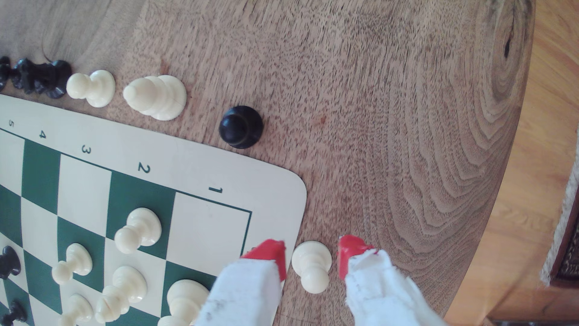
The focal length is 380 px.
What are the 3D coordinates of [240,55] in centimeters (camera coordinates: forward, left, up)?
(15.7, 2.8, 5.1)

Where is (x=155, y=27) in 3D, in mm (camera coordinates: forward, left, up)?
(153, 71, 69)

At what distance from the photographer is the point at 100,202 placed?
0.536 feet

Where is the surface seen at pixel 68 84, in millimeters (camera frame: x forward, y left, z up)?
(126, 103, 37)

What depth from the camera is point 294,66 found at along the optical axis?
159mm

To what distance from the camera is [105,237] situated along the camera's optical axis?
0.17 m

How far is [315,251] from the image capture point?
167 mm

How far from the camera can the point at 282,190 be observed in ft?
0.54

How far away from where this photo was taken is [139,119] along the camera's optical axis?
159 millimetres

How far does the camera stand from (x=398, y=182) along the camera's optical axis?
0.552 ft

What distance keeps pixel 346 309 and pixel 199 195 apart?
0.09 meters

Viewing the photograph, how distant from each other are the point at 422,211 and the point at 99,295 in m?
0.18

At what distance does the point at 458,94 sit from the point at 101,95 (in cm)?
17.2

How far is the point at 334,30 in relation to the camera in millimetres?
157

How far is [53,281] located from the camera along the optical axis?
0.17 meters

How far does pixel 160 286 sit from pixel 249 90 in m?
0.11

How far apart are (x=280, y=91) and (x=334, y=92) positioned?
0.93 inches

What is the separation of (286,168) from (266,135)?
0.057 ft
